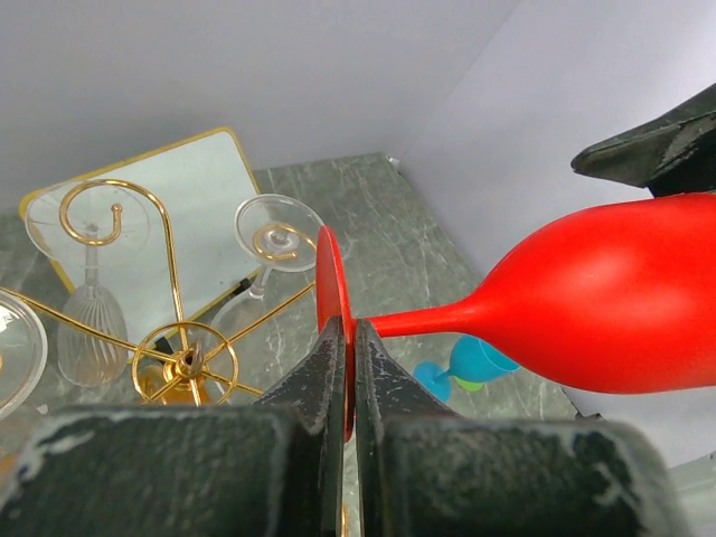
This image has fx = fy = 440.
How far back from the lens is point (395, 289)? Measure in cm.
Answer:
It's about 81.1 cm away.
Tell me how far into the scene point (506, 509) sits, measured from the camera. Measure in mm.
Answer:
30 mm.
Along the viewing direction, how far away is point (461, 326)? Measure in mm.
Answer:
The camera is 165 mm from point (461, 326).
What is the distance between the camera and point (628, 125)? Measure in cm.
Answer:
Its depth is about 71.1 cm.
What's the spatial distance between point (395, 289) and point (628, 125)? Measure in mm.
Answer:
Roughly 473 mm in a straight line.
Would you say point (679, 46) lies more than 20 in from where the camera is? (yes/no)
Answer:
yes
